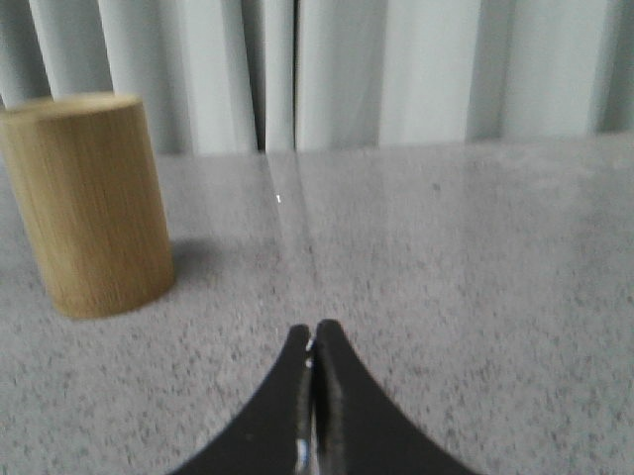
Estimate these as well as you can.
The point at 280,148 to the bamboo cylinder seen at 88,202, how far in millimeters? 425 mm
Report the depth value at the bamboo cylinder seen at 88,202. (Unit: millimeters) 274 mm
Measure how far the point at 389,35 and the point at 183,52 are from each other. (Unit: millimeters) 275 mm
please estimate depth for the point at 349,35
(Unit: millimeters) 636 mm
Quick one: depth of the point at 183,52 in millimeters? 654 mm
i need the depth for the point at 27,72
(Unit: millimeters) 672 mm
